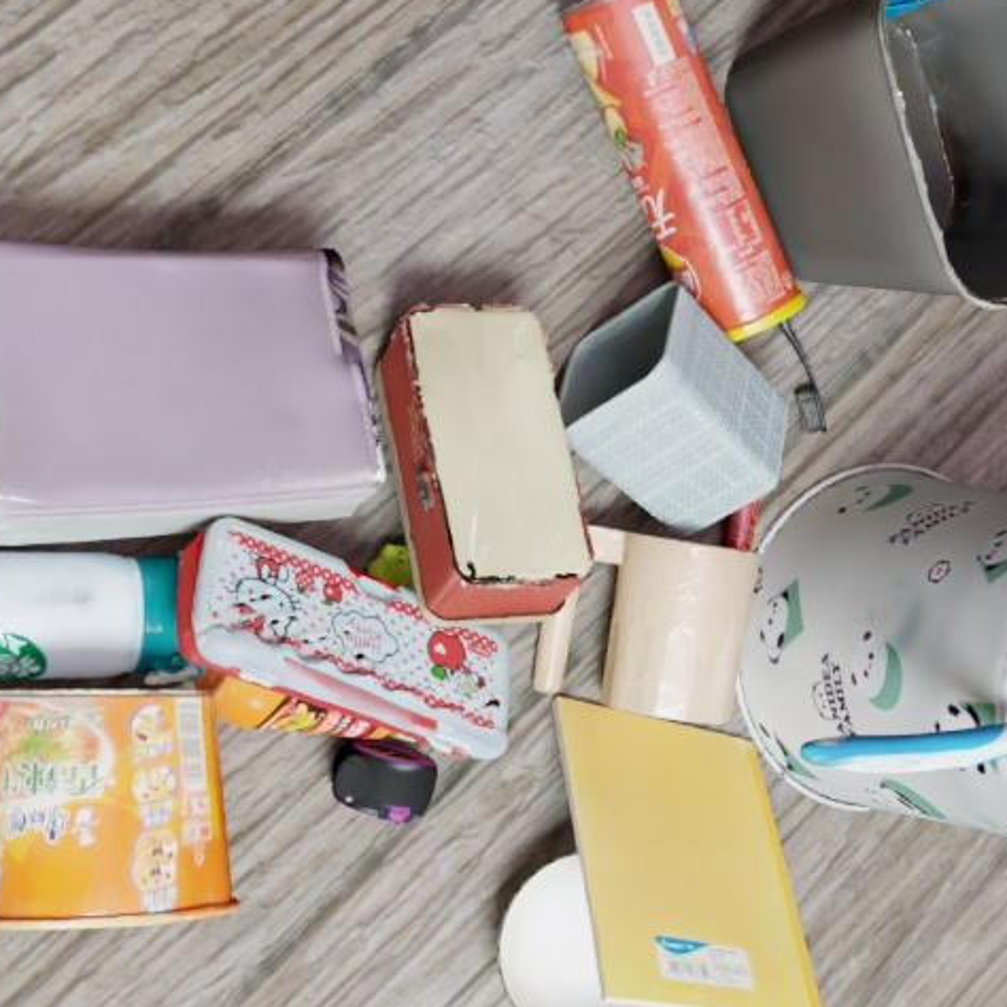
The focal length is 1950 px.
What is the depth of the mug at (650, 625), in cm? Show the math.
Edge pixels: (539, 623), (740, 658)
True span ~ 12.1 cm
Span in the image = sqrt((740 - 539)**2 + (658 - 623)**2) = 204 px
Depth = focal length * true span / span in the image = 1950 * 12.1 / 204 = 115.7 cm
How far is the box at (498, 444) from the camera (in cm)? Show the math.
Edge pixels: (455, 305), (512, 620)
True span ~ 17.4 cm
Span in the image = sqrt((512 - 455)**2 + (620 - 305)**2) = 320 px
Depth = focal length * true span / span in the image = 1950 * 17.4 / 320 = 106.0 cm
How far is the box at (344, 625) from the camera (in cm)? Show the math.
Edge pixels: (180, 579), (509, 695)
True span ~ 18.3 cm
Span in the image = sqrt((509 - 180)**2 + (695 - 579)**2) = 349 px
Depth = focal length * true span / span in the image = 1950 * 18.3 / 349 = 102.2 cm
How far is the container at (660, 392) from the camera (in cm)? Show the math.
Edge pixels: (593, 331), (752, 503)
True span ~ 13.6 cm
Span in the image = sqrt((752 - 593)**2 + (503 - 331)**2) = 234 px
Depth = focal length * true span / span in the image = 1950 * 13.6 / 234 = 113.3 cm
